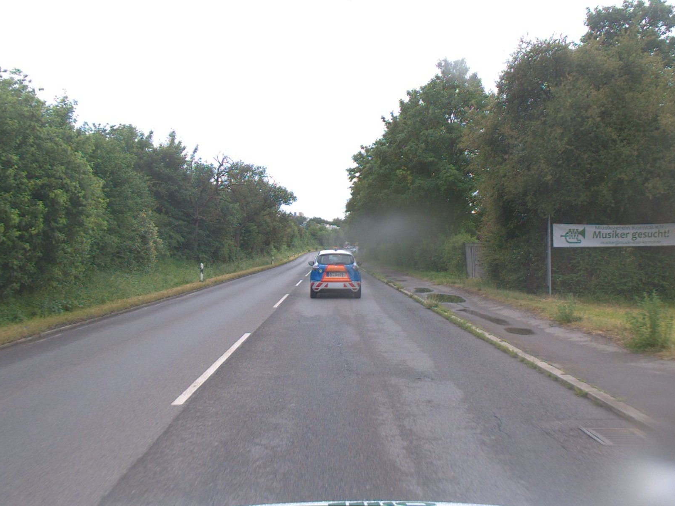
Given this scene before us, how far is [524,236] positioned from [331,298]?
7.05m

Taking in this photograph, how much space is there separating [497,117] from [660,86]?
496 centimetres

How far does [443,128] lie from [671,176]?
26372 millimetres

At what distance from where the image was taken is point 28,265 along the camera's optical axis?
17.8 meters

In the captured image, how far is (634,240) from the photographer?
20.8 meters

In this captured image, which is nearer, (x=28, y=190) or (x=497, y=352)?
(x=497, y=352)

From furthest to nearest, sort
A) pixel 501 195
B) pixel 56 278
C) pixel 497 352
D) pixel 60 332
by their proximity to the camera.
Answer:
1. pixel 501 195
2. pixel 56 278
3. pixel 60 332
4. pixel 497 352

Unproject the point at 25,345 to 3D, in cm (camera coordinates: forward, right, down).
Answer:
(1287, -586, 166)

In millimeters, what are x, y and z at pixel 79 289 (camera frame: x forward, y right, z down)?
(24934, -9406, 1256)

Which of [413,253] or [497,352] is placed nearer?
[497,352]

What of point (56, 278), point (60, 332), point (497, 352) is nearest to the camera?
point (497, 352)

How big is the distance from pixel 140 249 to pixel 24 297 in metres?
18.2

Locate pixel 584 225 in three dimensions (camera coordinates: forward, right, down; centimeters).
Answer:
(2089, 762, -79)

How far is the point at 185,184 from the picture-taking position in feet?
164

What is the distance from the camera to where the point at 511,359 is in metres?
10.1

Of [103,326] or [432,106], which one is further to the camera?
[432,106]

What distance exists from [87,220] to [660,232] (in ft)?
55.6

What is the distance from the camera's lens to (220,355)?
34.4 ft

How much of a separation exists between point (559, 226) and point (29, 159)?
15123 mm

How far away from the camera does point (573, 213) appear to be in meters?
21.1

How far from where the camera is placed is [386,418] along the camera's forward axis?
21.3 ft

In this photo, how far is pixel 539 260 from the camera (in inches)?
849

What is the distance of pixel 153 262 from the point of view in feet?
125
